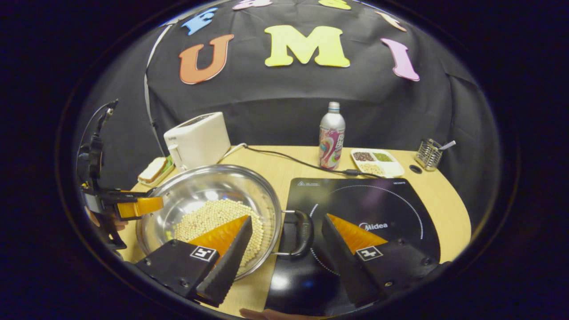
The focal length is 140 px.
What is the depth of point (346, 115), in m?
0.54
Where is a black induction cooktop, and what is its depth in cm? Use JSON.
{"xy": [377, 204], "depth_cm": 20.4}
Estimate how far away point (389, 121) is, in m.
0.51
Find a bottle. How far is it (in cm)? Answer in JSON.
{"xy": [331, 136], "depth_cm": 33.4}
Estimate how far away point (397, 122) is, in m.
0.50
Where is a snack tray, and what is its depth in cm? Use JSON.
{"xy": [377, 160], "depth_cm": 38.7}
